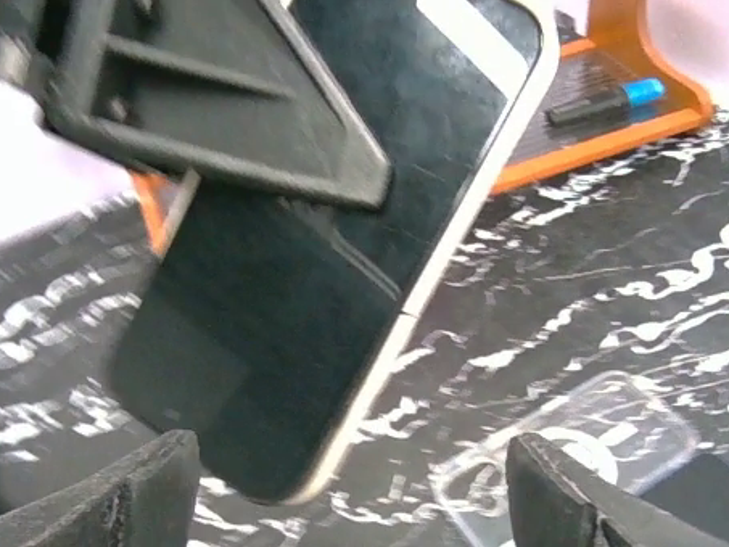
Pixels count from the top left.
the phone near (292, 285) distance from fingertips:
2 inches.
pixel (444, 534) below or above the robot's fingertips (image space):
Below.
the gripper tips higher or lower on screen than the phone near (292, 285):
Lower.
